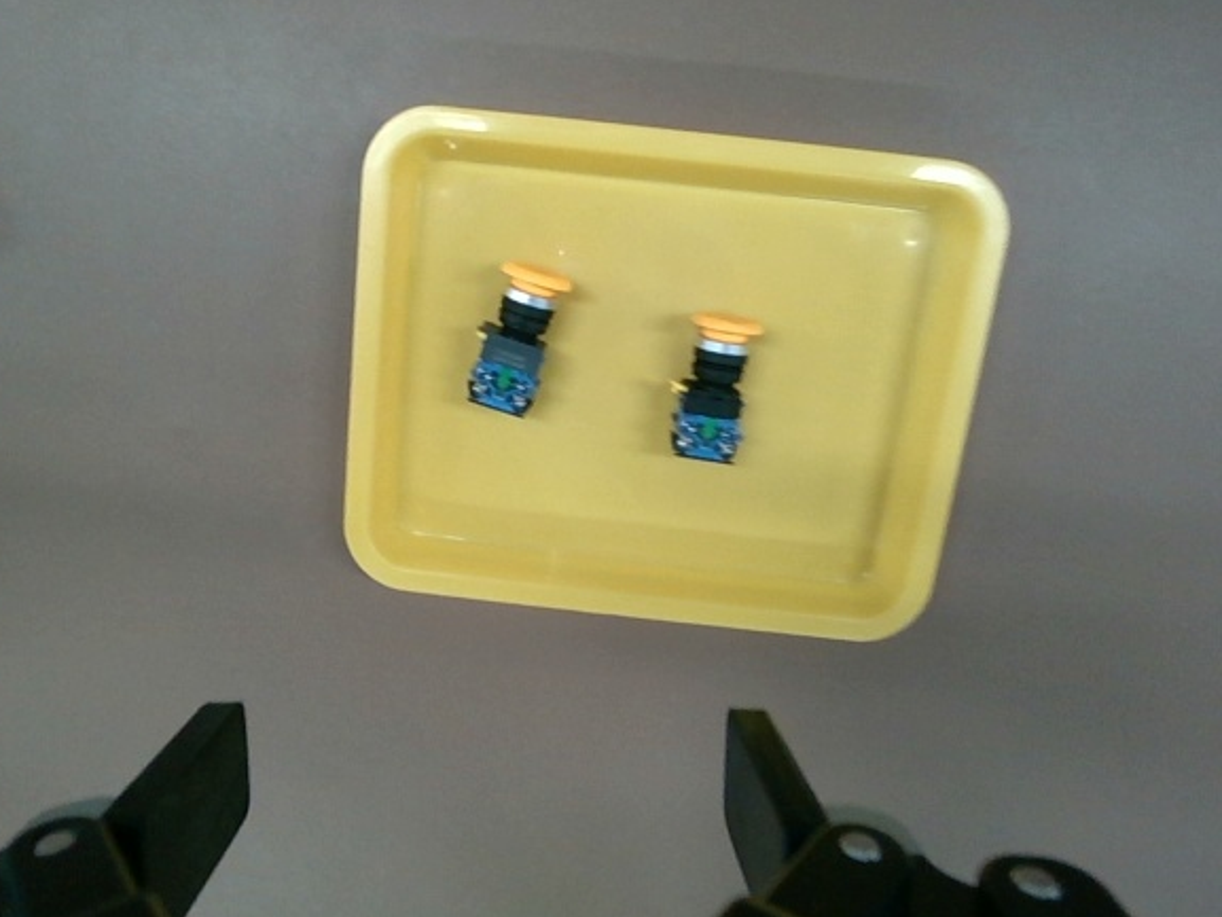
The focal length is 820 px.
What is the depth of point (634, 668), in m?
0.507
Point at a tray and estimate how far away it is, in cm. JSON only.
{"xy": [670, 145], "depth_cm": 41.8}
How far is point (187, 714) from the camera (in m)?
0.529
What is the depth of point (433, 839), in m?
0.541
